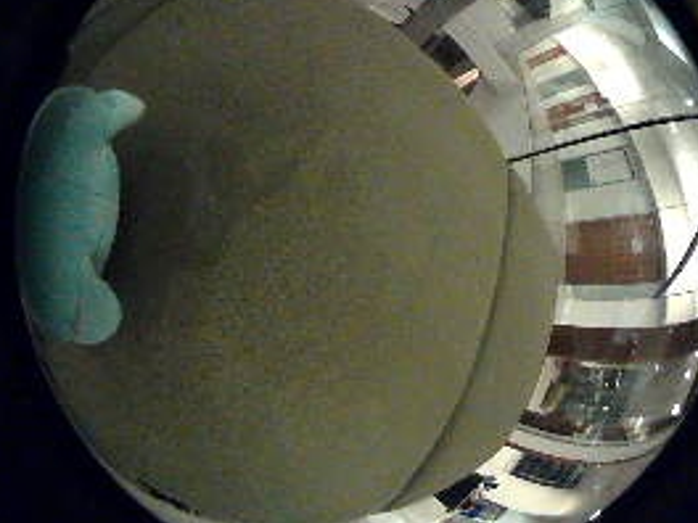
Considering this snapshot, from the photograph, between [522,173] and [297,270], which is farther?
[522,173]

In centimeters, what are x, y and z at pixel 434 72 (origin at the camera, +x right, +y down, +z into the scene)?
(11.1, -25.4, 17.4)

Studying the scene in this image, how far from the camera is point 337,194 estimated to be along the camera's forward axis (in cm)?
13.2

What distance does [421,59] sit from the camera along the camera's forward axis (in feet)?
0.54

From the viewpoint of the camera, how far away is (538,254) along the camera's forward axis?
13.15 inches

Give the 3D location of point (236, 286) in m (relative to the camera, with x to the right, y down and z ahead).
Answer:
(-0.065, 0.016, 0.109)

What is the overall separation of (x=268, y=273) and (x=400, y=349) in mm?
125

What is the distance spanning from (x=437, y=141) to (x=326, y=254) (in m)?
0.17

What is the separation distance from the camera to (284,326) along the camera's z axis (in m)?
0.12

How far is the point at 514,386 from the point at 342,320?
0.48m

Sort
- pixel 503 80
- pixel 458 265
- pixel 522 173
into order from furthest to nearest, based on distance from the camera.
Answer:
pixel 503 80
pixel 522 173
pixel 458 265

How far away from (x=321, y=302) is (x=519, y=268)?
35.2 centimetres

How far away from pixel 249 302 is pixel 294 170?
0.09 m

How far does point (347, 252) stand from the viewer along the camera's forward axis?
0.14m

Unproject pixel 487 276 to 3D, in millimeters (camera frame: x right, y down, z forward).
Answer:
(182, 25, 225)

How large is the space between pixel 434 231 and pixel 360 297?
0.10 metres

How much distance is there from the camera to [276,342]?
0.395 ft

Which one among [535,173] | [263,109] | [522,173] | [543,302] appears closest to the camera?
[263,109]

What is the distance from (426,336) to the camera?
0.581 ft

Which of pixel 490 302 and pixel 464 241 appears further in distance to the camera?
pixel 490 302

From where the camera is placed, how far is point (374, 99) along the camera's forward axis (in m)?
0.14

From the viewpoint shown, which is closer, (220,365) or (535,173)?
(220,365)

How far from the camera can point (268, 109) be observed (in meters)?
0.10
